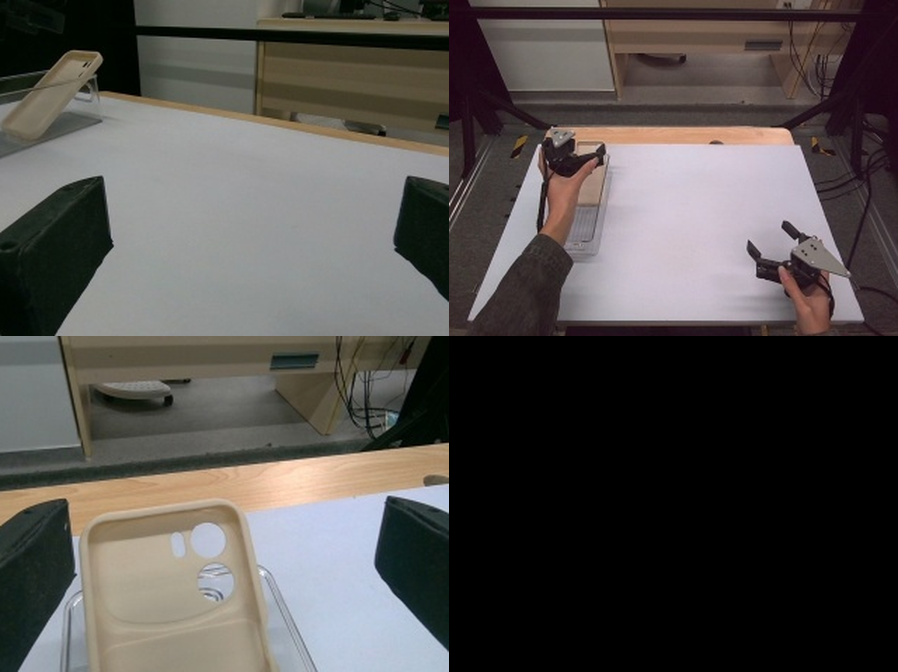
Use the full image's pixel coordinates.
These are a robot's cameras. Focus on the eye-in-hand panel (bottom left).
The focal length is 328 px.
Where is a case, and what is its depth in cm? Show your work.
Pixel: (168, 600)
Endpoints: (84, 597), (260, 584)
Apparent size = √((260 - 84)² + (597 - 584)²) = 176 px
True size ≈ 8.2 cm
Distance = focal length · true size / apparent size = 328 · 8.2 / 176 = 15.3 cm
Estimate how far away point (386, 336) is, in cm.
139.8
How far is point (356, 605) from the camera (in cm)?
23.8
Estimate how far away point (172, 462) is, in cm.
143.8
